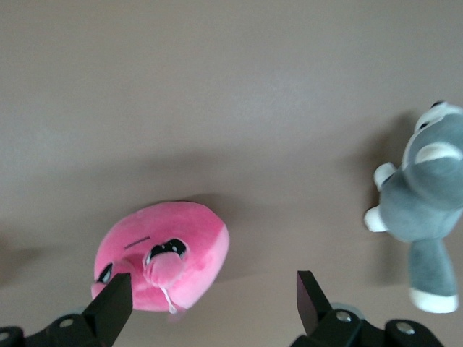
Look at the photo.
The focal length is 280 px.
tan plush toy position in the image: Tan plush toy not visible.
